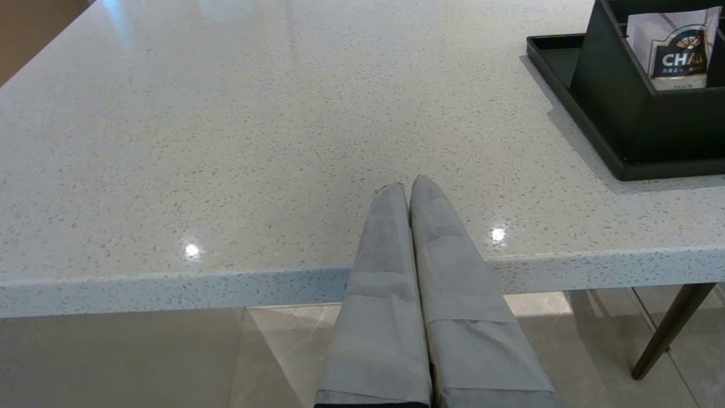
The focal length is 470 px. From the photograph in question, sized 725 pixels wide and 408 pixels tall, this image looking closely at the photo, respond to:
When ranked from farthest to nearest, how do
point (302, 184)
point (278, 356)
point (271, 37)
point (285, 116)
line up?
point (278, 356)
point (271, 37)
point (285, 116)
point (302, 184)

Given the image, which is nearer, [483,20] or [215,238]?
[215,238]

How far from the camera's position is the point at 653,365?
1.127 meters

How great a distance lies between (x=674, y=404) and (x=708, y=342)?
0.228 metres

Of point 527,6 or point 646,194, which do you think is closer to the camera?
point 646,194

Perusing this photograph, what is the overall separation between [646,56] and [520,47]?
20.2 cm

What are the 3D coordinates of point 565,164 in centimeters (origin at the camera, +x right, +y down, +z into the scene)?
(16.9, -3.2, 39.1)

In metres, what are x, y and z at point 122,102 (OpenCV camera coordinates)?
(-0.250, -0.106, 0.493)

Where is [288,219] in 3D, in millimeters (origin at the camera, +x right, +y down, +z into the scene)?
(-55, 12, 350)

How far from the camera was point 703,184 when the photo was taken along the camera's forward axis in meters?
0.366

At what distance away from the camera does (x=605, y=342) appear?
1240 millimetres

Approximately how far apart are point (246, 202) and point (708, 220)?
1.120 ft

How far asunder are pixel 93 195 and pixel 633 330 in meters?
1.356

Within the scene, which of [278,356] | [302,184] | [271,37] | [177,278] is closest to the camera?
[177,278]

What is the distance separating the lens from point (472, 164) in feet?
1.293

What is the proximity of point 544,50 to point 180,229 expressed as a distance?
44.1 cm

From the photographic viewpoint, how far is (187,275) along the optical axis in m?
0.314

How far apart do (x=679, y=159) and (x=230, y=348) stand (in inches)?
42.51

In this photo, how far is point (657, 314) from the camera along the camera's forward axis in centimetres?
128.7

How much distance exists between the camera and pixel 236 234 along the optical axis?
340 mm

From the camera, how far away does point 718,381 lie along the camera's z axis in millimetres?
1153

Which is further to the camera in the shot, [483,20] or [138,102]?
[483,20]

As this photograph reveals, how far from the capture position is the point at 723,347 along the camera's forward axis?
1217 millimetres
